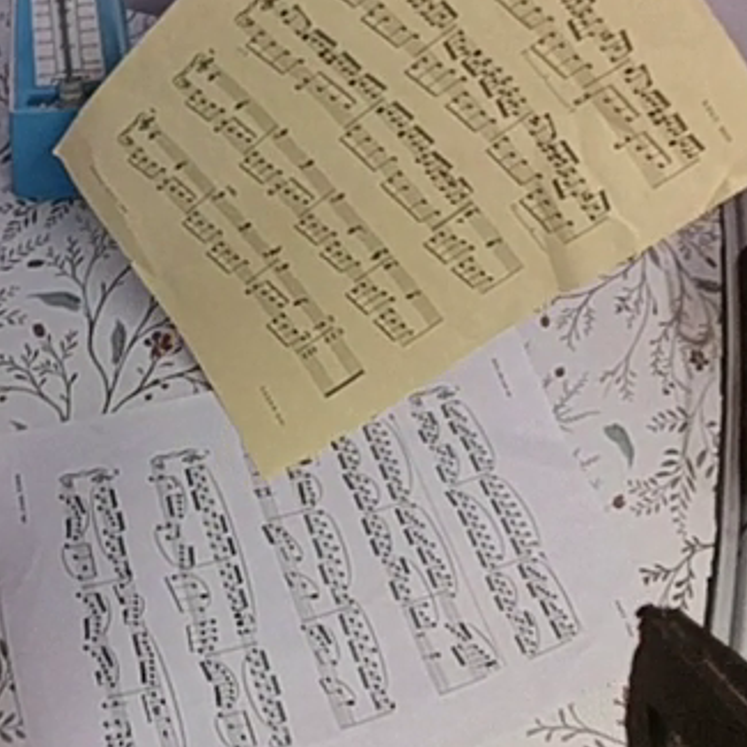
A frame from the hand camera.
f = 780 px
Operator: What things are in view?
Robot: I can see a yellow music sheet, a white music sheet, part of a blue metronome, a floral-patterned surface and a dark object at the lower right.
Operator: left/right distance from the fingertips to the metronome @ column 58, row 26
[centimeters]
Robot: left 13.9
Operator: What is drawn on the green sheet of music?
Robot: There's no green sheet of music here; the two sheets are yellow and white, and both have printed music notation.
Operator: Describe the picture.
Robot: A yellow sheet of printed music overlaps a white one on a surface with a leafy floral pattern, with part of a blue metronome at the top left.
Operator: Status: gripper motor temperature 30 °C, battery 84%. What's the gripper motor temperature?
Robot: The gripper motor temperature is 30 °C.
